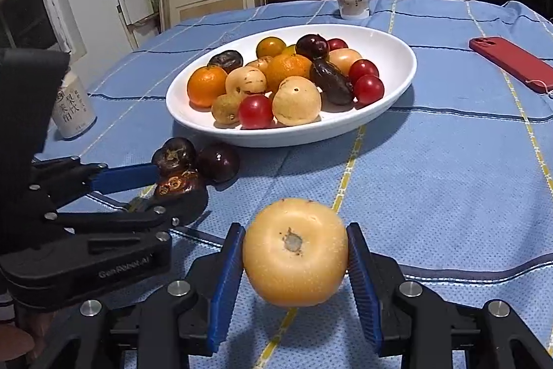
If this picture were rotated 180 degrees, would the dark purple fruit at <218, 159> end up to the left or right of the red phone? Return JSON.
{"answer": "right"}

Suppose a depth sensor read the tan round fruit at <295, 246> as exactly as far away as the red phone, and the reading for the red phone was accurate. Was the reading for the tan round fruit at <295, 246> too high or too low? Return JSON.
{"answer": "too high"}

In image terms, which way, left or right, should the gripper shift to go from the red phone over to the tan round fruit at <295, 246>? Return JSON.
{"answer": "left"}

